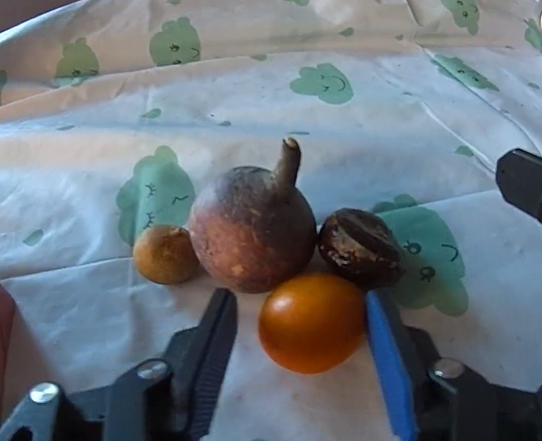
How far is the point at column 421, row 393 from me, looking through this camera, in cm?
6.9 centimetres
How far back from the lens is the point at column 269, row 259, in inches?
4.9 inches
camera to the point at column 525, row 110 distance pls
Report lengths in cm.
22.8 centimetres
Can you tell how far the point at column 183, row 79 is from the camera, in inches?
10.5 inches
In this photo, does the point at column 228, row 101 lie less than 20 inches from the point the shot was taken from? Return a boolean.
true
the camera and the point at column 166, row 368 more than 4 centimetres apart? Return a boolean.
true
